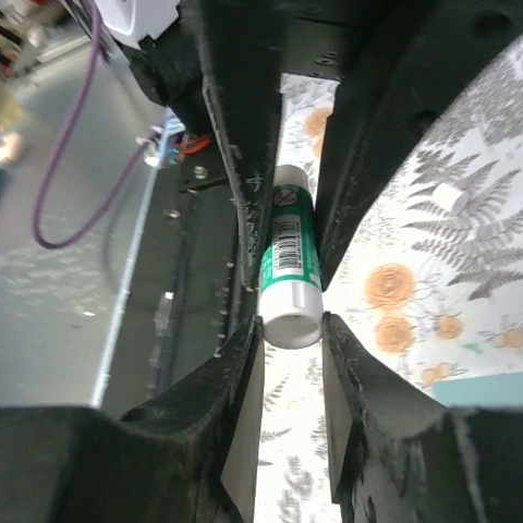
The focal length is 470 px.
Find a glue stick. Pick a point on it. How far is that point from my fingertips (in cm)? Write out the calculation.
Where the fingertips would meet: pixel (293, 325), depth ≈ 14.9 cm
Glue stick: pixel (290, 271), depth ≈ 14.6 cm
Ahead = object depth − fingertip depth = 14.6 − 14.9 = -0.3 cm
Right of the fingertips ≈ -0.1 cm
Down from the fingertips ≈ -1.7 cm
Straight-line distance = √(ahead² + right² + down²) = √((-0.3)² + (-0.1)² + (-1.7)²) = 1.7 cm
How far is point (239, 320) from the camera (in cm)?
41.5
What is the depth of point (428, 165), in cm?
41.4
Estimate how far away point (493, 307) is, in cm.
32.9
